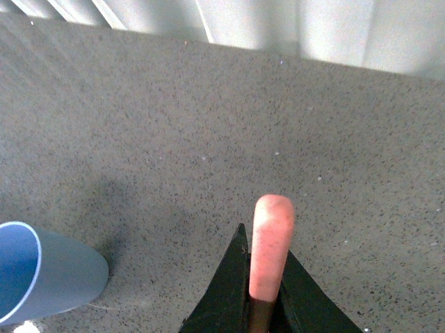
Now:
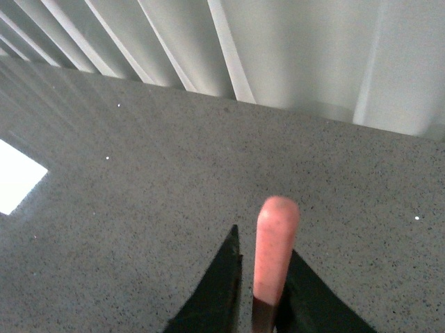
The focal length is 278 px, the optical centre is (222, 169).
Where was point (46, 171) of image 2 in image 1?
out of view
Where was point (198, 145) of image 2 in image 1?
[69, 73]
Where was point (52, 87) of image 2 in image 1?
out of view
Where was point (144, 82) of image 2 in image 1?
[26, 11]
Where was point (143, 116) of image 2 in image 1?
[22, 47]
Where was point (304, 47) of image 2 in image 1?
out of view
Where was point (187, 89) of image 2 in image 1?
[66, 18]
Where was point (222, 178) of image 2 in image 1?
[84, 102]
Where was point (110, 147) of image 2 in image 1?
out of view
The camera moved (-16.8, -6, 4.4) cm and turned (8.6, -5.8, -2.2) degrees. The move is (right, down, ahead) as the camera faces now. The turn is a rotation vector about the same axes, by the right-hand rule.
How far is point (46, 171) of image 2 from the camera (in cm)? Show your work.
In image 1: out of view, so can't triangulate
Estimated depth ≈ 57.6 cm
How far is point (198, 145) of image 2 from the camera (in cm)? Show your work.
In image 1: (69, 73)
Lens distortion: small
Without the rotation = (69, 73) rotated by (-8.6, 5.8, 2.2) degrees = (112, 116)
Parallax in x = 112 - 198 = -86 px
Pixels from centre = 112 - 222 = -110 px
Depth = (focal length * move right - pixels from centre * move ahead) / parallax = (278 * (-16.8) - (-110) * 4.4) / (-86) = (-4670.4 - (-484)) / (-86) = -4186.4 / (-86) = 48.7 cm
